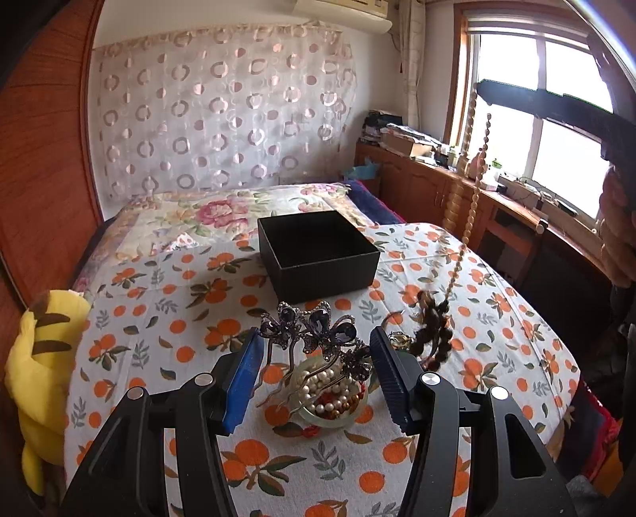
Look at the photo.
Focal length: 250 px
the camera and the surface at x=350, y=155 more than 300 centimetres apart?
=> no
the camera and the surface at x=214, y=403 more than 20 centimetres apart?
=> no
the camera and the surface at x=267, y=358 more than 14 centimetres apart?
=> yes
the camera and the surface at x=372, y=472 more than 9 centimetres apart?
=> yes
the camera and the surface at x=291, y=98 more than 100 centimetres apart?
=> yes
